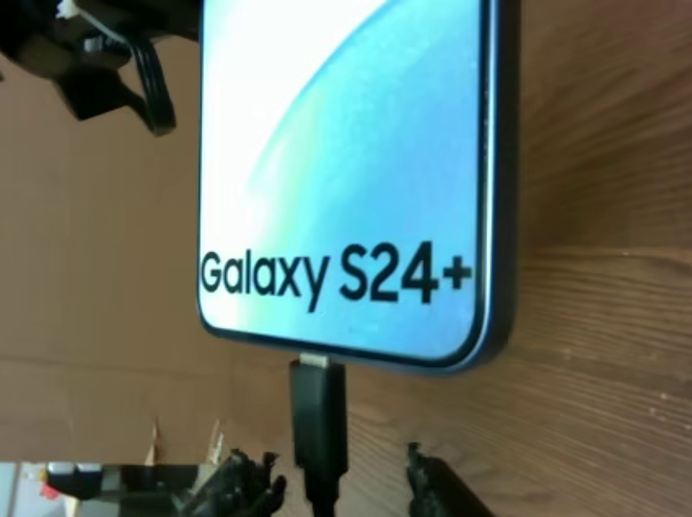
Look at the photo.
In this image, how far are the gripper's fingertips from the phone near x=360, y=90? Answer: 6.7 centimeters
